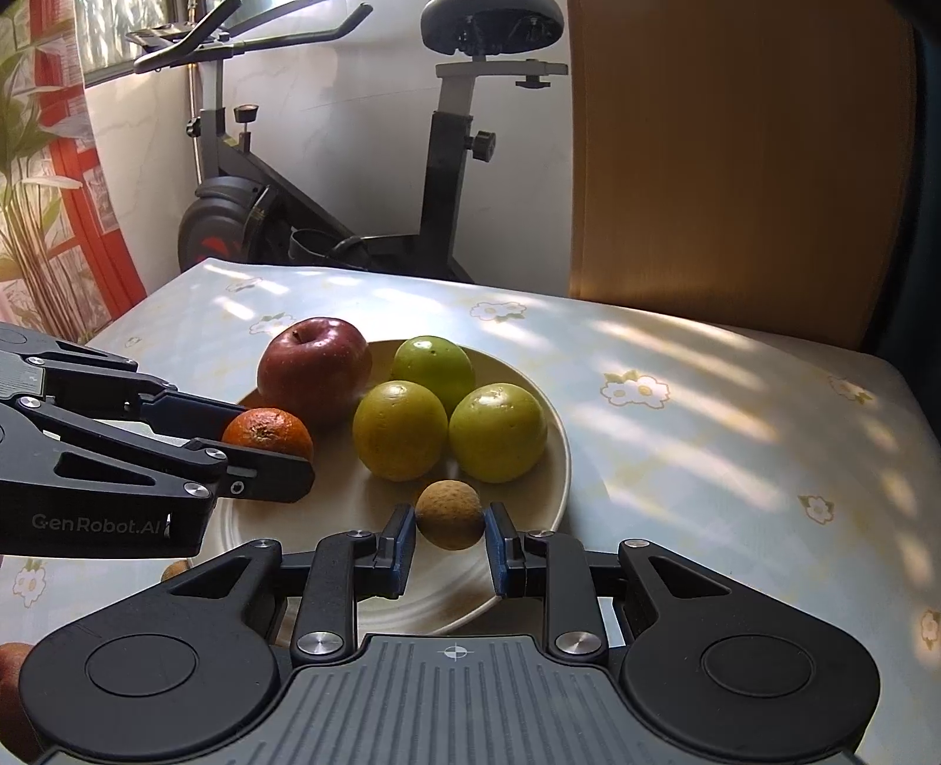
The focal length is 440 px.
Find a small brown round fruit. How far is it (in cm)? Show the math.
Pixel: (450, 512)
Edge pixels: (446, 480), (452, 551)
Span in pixels = sqrt((452 - 446)^2 + (551 - 480)^2) = 71 px
True span ≈ 2.4 cm
Depth = focal length * true span / span in pixels = 440 * 2.4 / 71 = 14.9 cm
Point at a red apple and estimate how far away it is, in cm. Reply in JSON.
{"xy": [315, 368], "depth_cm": 22.0}
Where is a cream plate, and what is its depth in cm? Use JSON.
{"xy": [557, 455], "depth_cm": 20.1}
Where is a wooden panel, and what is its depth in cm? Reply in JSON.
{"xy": [736, 165], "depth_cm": 25.5}
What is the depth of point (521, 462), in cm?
19.8
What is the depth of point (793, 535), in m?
0.171
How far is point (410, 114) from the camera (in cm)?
86.4
